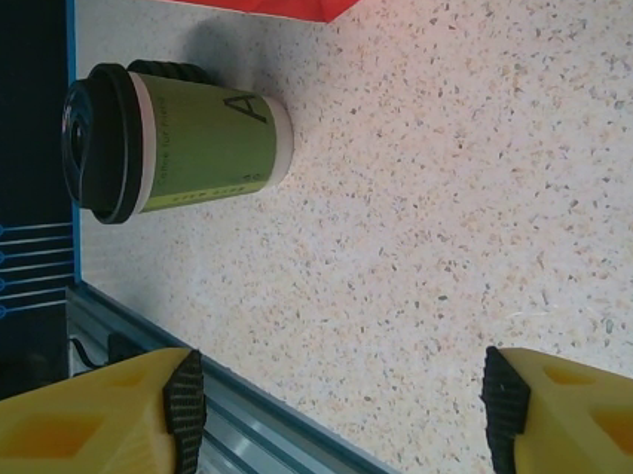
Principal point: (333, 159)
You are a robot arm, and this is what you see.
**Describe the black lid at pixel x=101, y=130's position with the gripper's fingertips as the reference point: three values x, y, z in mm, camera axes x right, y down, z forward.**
[-118, -49, 198]

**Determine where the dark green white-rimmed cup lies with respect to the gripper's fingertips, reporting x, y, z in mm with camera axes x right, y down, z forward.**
[-96, -43, 204]

